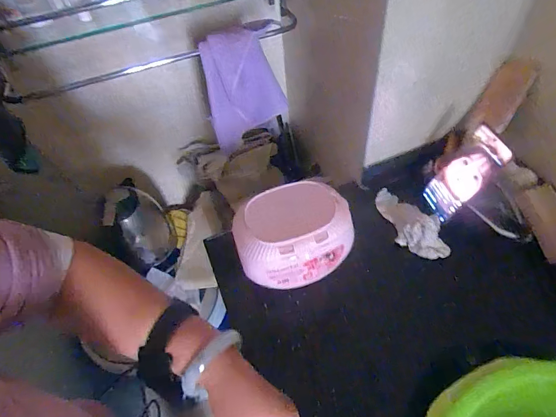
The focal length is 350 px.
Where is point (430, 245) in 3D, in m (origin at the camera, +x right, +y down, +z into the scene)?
(0.242, 0.058, 0.545)

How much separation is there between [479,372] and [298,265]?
271 mm

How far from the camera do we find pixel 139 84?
0.715 metres

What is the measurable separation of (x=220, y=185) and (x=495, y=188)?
24.55 inches

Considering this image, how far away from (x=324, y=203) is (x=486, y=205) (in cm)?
29.1

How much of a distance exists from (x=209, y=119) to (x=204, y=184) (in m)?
0.187

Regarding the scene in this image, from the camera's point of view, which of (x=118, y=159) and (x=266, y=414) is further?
(x=118, y=159)

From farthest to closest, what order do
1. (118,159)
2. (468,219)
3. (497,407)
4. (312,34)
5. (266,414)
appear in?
1. (118,159)
2. (312,34)
3. (468,219)
4. (497,407)
5. (266,414)

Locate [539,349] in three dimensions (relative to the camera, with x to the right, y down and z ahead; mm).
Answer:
(371, 199, 479)

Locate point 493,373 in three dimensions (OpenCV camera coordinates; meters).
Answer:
(0.274, 0.209, 0.433)

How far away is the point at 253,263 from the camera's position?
46.0 cm

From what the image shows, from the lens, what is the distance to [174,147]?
0.852m

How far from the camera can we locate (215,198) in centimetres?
93.6

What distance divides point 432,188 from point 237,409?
481 millimetres

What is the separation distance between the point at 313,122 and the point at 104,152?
509 mm

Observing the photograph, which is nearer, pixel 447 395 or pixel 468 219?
pixel 447 395

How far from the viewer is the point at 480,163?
532 millimetres

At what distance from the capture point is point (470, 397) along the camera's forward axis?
417mm

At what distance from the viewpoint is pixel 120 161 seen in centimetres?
84.0

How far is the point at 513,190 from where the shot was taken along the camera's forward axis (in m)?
0.543

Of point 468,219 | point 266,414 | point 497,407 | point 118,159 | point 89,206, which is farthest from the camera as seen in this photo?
point 118,159

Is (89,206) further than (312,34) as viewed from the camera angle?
Yes

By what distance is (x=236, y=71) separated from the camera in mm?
684
